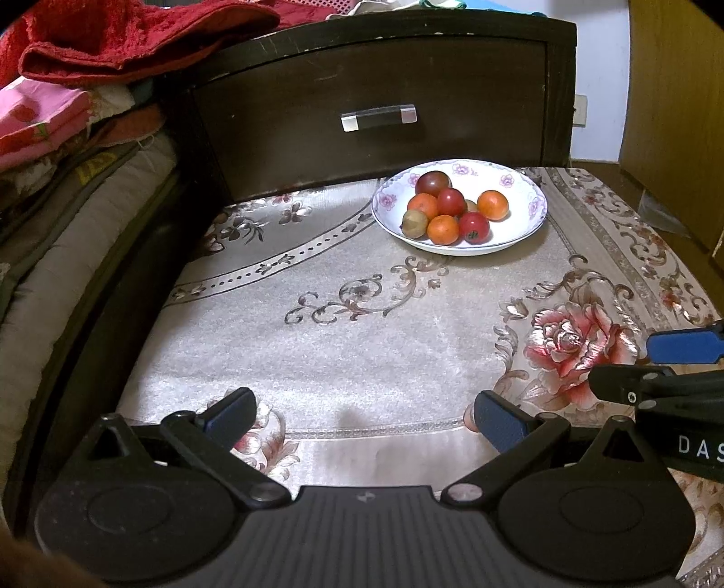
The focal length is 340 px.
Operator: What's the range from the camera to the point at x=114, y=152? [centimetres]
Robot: 27.3 centimetres or so.
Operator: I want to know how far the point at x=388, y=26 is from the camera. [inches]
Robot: Around 10.7 inches.
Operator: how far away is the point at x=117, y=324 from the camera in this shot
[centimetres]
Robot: Around 26.5 centimetres.
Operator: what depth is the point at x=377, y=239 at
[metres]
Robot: It's about 0.345 metres away.
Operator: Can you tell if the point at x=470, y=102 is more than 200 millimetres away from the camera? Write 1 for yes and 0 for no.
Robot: 1
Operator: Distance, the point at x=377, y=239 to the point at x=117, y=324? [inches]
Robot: Roughly 11.0 inches.
